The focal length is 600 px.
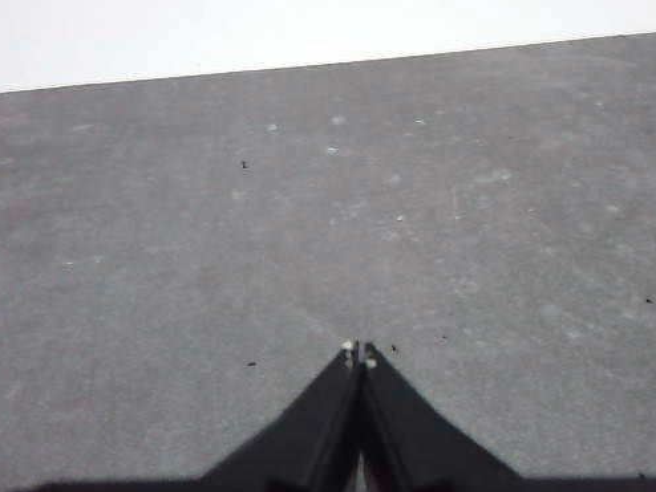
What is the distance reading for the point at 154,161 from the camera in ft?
1.76

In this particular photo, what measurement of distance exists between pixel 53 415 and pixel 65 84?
0.54m

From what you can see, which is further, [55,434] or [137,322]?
[137,322]

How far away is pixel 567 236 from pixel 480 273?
75mm

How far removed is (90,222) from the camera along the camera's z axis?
45.1 cm

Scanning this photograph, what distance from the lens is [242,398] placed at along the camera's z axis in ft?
0.96

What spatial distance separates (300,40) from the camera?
2.416ft

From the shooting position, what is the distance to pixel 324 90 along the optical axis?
67.5 centimetres

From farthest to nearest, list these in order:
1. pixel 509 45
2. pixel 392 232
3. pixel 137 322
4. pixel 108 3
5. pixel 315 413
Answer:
pixel 509 45 → pixel 108 3 → pixel 392 232 → pixel 137 322 → pixel 315 413

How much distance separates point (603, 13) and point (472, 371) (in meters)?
0.67

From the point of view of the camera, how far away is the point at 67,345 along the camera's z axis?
0.34 m

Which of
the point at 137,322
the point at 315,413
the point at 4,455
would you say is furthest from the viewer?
the point at 137,322

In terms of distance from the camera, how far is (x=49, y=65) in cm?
71.0

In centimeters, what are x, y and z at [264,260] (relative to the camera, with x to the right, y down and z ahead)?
(-4.1, 0.9, 39.4)

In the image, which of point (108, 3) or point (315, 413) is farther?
point (108, 3)

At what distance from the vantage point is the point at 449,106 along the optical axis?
609 millimetres

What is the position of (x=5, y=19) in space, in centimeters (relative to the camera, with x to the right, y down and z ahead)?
(-35.0, -24.8, 67.8)

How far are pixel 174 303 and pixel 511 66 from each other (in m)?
0.53

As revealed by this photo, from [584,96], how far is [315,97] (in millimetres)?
283

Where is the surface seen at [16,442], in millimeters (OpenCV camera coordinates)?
(-140, 89, 282)

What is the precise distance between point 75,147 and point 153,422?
0.37m

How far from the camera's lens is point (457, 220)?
0.42m
